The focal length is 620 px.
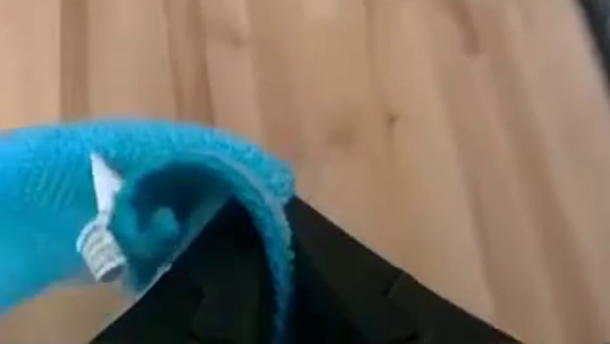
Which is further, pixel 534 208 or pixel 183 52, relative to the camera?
pixel 534 208

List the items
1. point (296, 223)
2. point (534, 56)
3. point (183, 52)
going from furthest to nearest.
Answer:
point (534, 56)
point (183, 52)
point (296, 223)

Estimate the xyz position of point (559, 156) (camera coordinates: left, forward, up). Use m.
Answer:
(-0.177, 0.472, 0.012)

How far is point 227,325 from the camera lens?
0.063m

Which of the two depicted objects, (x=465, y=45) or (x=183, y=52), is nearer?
(x=183, y=52)

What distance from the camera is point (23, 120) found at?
369 mm

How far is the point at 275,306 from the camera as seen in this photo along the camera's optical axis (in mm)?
87

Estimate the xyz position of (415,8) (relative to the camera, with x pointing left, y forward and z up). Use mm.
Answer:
(-82, 481, 125)

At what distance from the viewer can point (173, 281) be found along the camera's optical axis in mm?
73

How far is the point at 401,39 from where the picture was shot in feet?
1.535

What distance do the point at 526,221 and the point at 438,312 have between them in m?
0.401

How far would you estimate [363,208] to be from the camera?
0.416 m

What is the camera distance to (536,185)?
0.458 metres

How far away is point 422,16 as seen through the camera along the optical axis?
48.0cm

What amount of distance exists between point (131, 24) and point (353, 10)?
166 mm

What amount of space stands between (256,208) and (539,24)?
47.0 cm

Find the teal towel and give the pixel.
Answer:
[165,206]

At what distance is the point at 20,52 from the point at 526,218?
35.6cm
